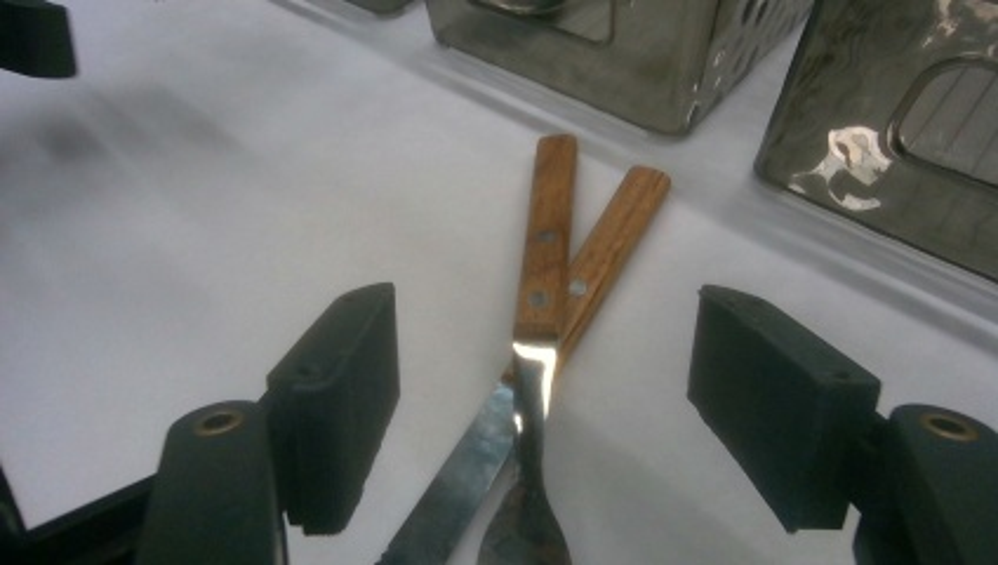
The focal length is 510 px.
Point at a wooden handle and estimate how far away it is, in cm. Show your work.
Pixel: (549, 224)
Opposite edges: (528, 235), (567, 240)
Size in pixels = √((567 − 528)² + (240 − 235)²) = 39 px
Real size ≈ 1.3 cm
Depth = focal length × real size ÷ size in pixels = 510 × 1.3 ÷ 39 = 17.0 cm
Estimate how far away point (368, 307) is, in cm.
8.8
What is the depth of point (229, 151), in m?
0.239
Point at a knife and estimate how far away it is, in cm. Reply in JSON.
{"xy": [427, 535], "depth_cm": 12.8}
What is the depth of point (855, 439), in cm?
6.8
